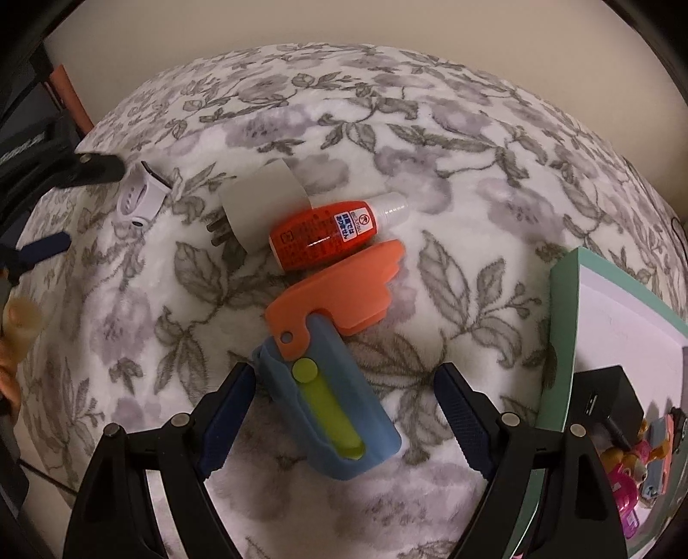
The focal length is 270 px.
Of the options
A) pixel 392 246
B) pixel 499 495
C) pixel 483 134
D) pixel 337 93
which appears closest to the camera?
pixel 499 495

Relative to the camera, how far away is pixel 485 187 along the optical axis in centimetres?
15.0

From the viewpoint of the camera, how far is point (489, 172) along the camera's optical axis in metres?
0.155

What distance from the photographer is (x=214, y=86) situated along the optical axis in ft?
0.783

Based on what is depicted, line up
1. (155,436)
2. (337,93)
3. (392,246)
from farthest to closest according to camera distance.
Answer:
(337,93) → (392,246) → (155,436)

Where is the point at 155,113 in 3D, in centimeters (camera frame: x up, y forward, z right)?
(26.0, 23.5, -26.7)

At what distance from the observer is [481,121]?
0.570 ft

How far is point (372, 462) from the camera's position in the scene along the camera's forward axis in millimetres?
88

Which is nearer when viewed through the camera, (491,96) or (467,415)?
(467,415)

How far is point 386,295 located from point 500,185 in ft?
0.421

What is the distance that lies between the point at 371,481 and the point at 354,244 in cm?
11.4

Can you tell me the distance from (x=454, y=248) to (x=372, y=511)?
142 mm

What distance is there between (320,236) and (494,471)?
11.6 centimetres

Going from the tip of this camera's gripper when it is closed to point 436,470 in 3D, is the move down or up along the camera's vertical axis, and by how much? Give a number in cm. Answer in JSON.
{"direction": "down", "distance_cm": 4.5}

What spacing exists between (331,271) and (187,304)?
0.286 feet

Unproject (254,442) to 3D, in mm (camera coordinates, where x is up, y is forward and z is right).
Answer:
(-70, 106, -42)

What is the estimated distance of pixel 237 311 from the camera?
129 mm

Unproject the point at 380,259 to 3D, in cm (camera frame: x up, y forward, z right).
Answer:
(1.6, 11.2, 1.6)

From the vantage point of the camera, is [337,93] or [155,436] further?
[337,93]

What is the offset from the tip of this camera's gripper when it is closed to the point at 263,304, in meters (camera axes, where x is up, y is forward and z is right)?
(0.032, 0.000, -0.041)

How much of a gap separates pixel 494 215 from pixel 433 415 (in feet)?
0.407

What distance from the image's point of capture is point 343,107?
0.600 feet

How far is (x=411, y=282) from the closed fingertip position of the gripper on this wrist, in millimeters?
54

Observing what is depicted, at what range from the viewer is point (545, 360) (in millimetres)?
111

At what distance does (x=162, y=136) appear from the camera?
20.3 centimetres

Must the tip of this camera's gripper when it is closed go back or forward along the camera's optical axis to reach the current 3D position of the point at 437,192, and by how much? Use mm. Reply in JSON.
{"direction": "forward", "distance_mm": 20}
